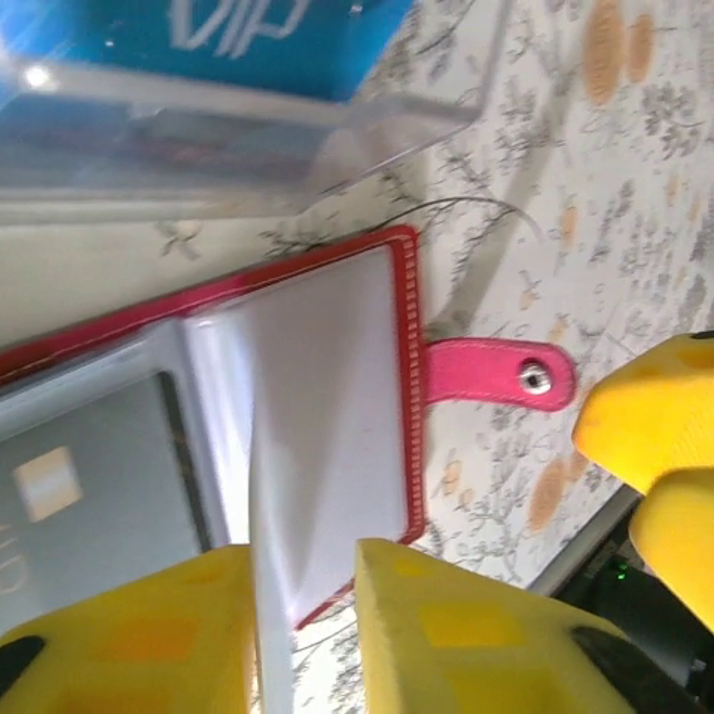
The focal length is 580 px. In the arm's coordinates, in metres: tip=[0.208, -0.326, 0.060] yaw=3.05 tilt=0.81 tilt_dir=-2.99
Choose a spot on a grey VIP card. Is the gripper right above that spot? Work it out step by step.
Grey VIP card: pixel (78, 506)
Spot straight below the gripper: (186, 497)
Error right in the picture: about -0.023 m
Error up in the picture: about 0.008 m
Picture right, in the arm's axes = (cos(yaw), sin(yaw)) = (cos(3.05), sin(3.05)) = (-0.996, 0.091)
Picture up, in the arm's axes = (-sin(yaw), cos(yaw)) = (-0.091, -0.996)
Move = error right * picture right + error up * picture up = -0.023 * (-0.996, 0.091) + 0.008 * (-0.091, -0.996) = (0.022, -0.010) m
Target = tip + move = (0.208, -0.326) + (0.022, -0.010) = (0.230, -0.336) m
Length of the move = sqrt(0.022^2 + (-0.010)^2) = 0.024 m
Lined up (within 0.02 m)? 0.024 >= 0.02, so no
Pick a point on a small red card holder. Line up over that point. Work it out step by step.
Small red card holder: pixel (531, 375)
Spot straight below the gripper: (186, 497)
Error right in the picture: about 0.106 m
Error up in the picture: about 0.006 m
Picture right, in the arm's axes = (cos(yaw), sin(yaw)) = (cos(3.05), sin(3.05)) = (-0.996, 0.091)
Picture up, in the arm's axes = (-sin(yaw), cos(yaw)) = (-0.091, -0.996)
Move = error right * picture right + error up * picture up = 0.106 * (-0.996, 0.091) + 0.006 * (-0.091, -0.996) = (-0.106, 0.004) m
Target = tip + move = (0.208, -0.326) + (-0.106, 0.004) = (0.102, -0.322) m
Length of the move = sqrt((-0.106)^2 + 0.004^2) = 0.106 m
Lined up before moving (within 0.02 m)? 0.106 >= 0.02, so no
